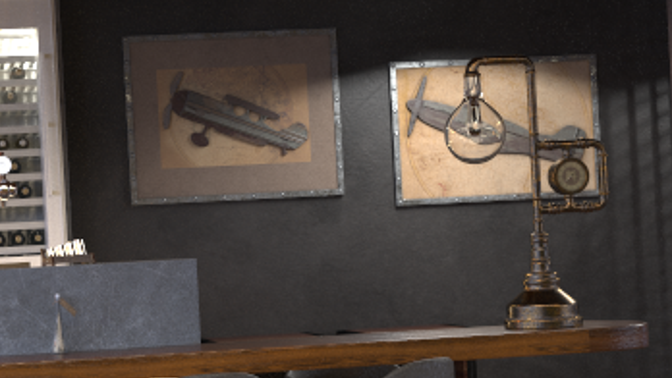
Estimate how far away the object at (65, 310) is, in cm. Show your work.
Edge pixels: (61, 293), (61, 355)
Physical span ≈ 21.4 cm
Span in pixels = 355 − 293 = 62 px
Focal length ≈ 1710 px
Distance from the camera = focal length × physical span / span in pixels = 1710 × 21.4 / 62 = 590.2 cm
